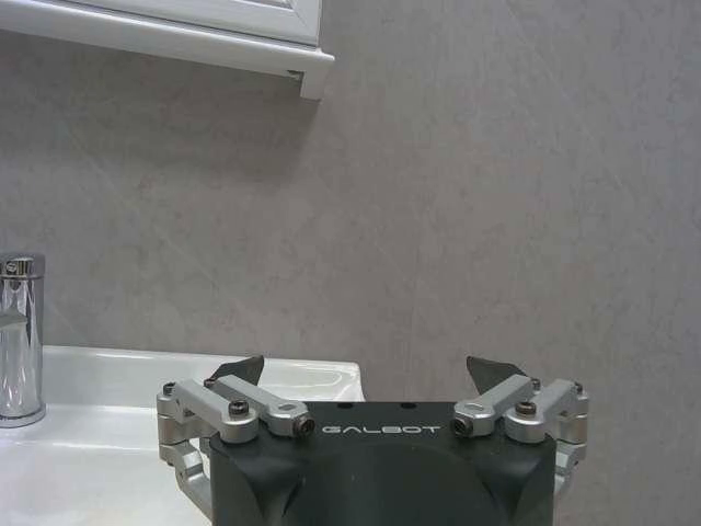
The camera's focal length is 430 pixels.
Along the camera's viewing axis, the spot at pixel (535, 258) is 65.5 cm out.
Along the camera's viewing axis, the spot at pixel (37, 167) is 53.2 cm out.
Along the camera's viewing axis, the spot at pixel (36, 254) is 46.5 cm out.
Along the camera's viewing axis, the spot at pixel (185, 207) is 56.5 cm out.
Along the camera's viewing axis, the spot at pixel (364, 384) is 62.6 cm out.
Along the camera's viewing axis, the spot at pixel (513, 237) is 64.7 cm out.
